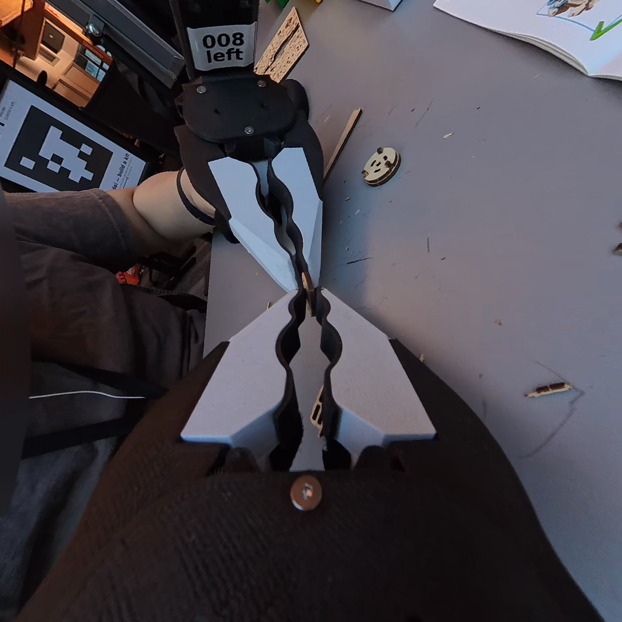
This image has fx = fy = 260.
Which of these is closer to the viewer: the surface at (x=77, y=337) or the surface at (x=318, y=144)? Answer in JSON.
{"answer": "surface at (x=318, y=144)"}
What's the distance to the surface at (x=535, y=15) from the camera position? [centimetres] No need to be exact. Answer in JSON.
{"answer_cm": 13}
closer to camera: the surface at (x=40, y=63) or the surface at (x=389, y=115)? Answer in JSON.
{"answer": "surface at (x=389, y=115)"}
